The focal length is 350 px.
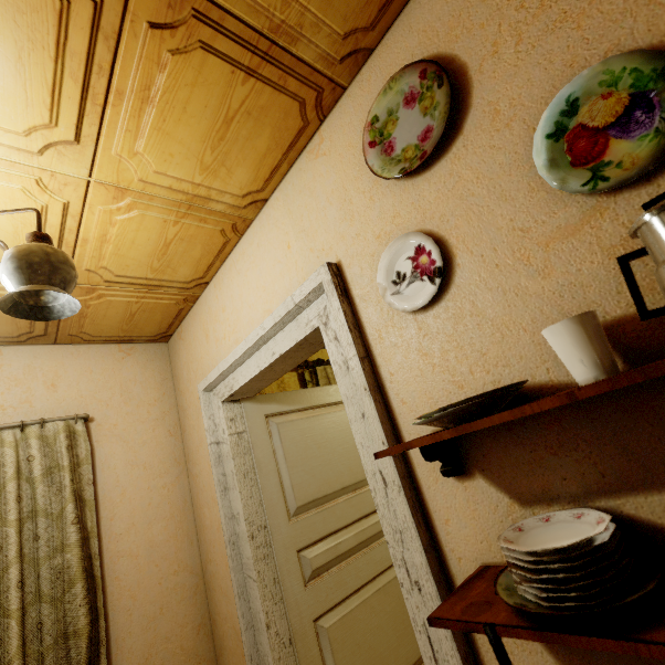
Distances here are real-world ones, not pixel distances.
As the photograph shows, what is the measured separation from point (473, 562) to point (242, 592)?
1.58 m

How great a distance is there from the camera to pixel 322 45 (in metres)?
1.28

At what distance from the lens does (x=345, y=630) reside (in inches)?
83.4

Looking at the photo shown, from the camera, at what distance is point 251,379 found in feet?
6.72

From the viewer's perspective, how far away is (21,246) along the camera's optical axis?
1.12 m

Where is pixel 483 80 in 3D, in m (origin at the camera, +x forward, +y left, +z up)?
(1.03, -0.45, 0.74)

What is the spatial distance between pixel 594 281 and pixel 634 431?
351mm

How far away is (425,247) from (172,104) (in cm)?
108

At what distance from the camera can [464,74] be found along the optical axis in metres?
1.07

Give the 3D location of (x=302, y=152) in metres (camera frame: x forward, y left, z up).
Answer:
(1.69, 0.14, 0.86)

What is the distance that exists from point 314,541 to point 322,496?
0.27 metres

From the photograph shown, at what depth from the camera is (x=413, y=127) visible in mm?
1196

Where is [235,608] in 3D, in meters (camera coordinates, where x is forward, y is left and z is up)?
(2.18, 0.59, -1.69)

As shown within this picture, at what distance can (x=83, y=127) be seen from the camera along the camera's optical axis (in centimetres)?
132

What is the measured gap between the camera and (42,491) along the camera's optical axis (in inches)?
85.0

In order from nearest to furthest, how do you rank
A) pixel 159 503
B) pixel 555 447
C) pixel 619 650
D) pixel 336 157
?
pixel 619 650 < pixel 555 447 < pixel 336 157 < pixel 159 503

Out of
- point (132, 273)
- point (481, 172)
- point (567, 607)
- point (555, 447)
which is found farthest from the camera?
point (132, 273)

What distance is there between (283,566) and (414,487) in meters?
1.32

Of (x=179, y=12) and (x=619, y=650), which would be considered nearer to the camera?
(x=619, y=650)

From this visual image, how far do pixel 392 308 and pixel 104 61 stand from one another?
1.24 meters

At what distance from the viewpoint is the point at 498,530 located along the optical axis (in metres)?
0.99

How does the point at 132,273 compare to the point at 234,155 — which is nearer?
the point at 234,155

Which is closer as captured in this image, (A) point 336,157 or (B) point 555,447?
(B) point 555,447
